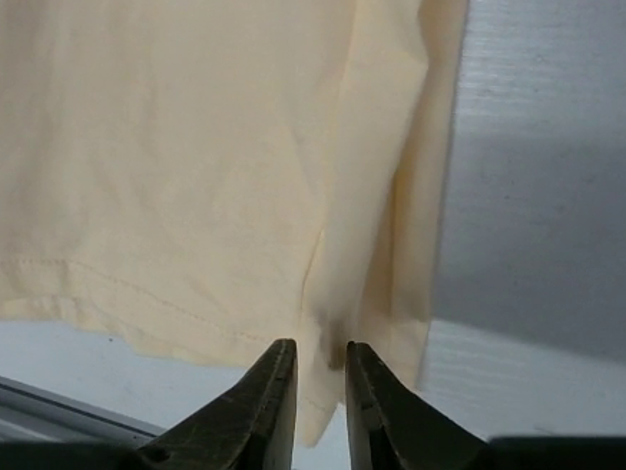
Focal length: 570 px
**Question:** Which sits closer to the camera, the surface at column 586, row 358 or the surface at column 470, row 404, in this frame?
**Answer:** The surface at column 586, row 358.

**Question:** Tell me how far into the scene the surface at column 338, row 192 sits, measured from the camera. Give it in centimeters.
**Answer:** About 15 centimeters.

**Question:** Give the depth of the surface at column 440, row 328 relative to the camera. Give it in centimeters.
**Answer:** About 16 centimeters.

